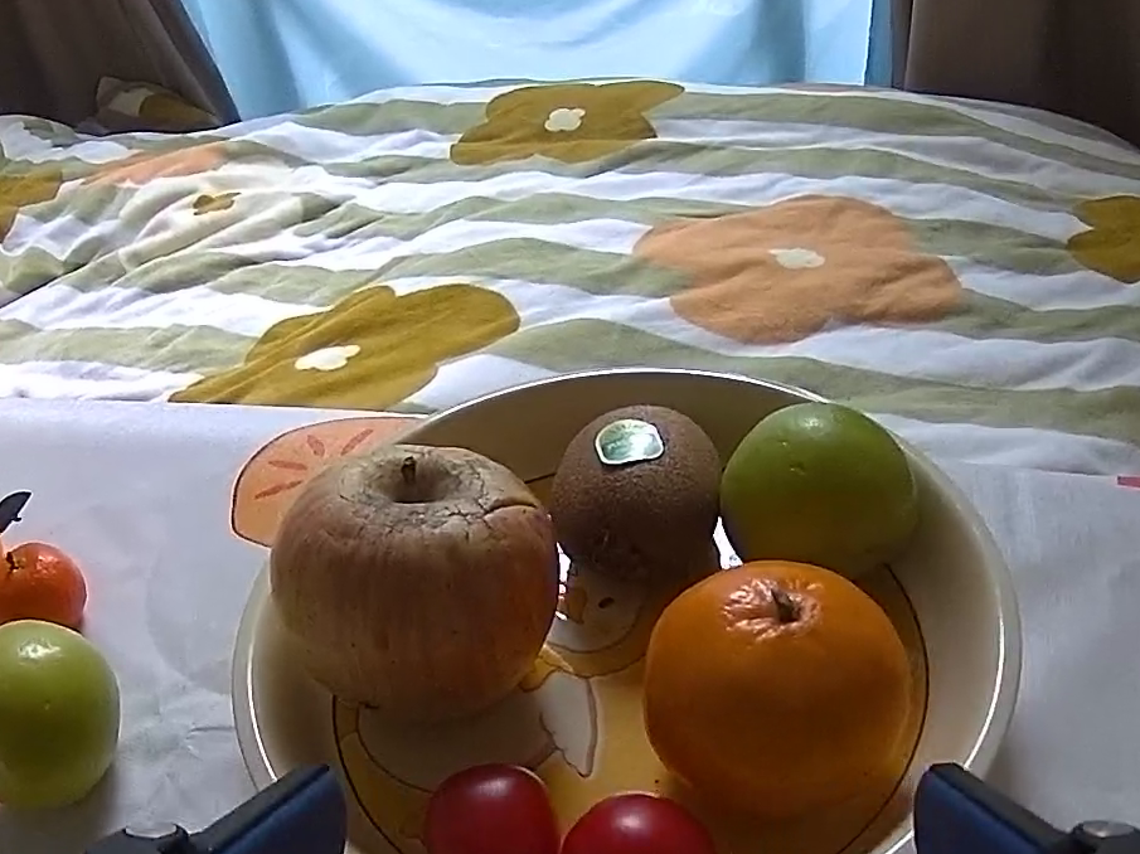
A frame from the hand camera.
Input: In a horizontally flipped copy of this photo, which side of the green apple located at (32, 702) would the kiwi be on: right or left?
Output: Left
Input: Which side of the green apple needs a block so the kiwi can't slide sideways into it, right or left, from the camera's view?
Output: Right
